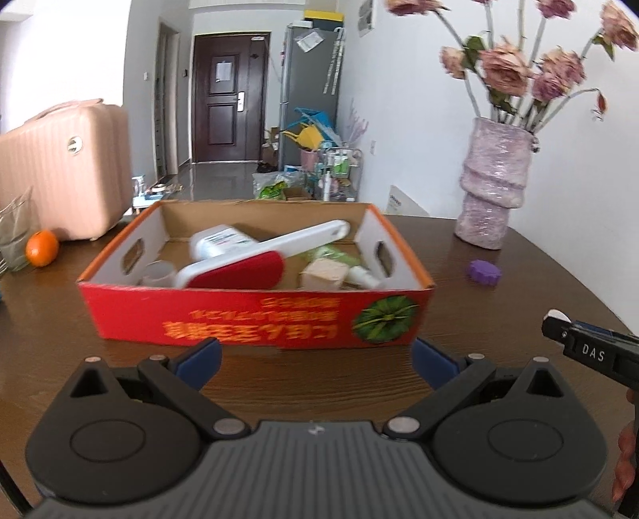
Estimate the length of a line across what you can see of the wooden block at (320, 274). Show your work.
Physical span ≈ 5.1 cm
Opposite edges: (301, 274), (346, 275)
Span in the image = √((346 - 301)² + (275 - 274)²) = 45 px
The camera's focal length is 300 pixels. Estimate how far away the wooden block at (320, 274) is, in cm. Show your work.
Distance from the camera = focal length × physical span / span in the image = 300 × 5.1 / 45 = 34.0 cm
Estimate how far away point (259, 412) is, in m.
0.212
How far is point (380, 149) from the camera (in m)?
1.664
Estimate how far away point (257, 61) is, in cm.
369.7
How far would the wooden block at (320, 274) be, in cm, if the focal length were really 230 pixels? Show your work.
Distance from the camera = focal length × physical span / span in the image = 230 × 5.1 / 45 = 26.1 cm
